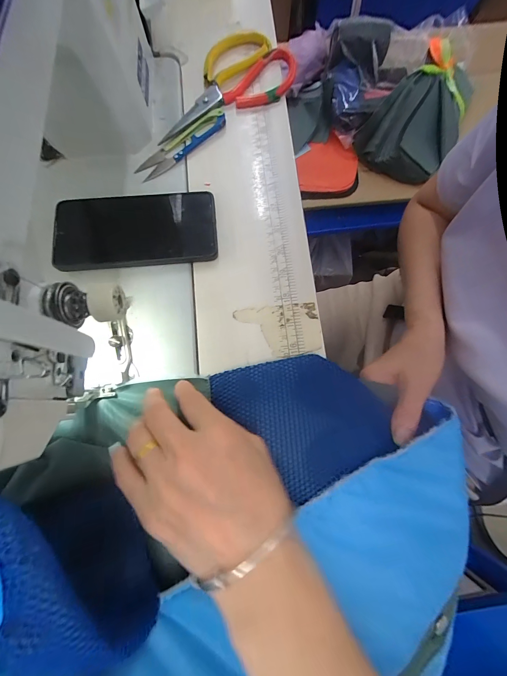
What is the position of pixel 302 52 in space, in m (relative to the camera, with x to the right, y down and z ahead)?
(0.105, -0.615, 0.589)

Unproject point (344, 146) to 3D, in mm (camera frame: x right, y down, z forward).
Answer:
(195, -411, 586)

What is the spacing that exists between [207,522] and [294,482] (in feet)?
0.298

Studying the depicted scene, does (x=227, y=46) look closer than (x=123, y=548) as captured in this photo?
No

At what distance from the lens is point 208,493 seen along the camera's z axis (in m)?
0.149

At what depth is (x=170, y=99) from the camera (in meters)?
0.337

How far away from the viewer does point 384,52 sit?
0.572 metres

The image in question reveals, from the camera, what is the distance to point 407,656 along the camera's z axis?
0.169m

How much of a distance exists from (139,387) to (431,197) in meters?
0.422

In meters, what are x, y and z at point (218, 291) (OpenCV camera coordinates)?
(-0.035, -0.048, 0.279)

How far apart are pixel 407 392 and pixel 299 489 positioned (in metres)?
0.130

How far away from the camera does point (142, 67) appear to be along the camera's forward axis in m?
0.285

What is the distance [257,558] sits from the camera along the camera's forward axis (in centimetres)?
14.1

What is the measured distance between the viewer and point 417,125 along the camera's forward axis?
1.795 feet

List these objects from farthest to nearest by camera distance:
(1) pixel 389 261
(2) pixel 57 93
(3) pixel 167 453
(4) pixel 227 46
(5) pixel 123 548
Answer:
(1) pixel 389 261
(4) pixel 227 46
(2) pixel 57 93
(5) pixel 123 548
(3) pixel 167 453

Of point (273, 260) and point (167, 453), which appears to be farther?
point (273, 260)

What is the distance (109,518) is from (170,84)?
0.466m

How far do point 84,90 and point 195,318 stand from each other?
220 millimetres

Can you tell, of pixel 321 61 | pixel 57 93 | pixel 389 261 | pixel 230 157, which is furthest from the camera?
pixel 389 261

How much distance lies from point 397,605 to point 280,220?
1.091 ft

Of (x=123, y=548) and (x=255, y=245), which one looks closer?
(x=123, y=548)

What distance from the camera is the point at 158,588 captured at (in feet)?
0.620

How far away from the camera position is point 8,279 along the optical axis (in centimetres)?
12.0
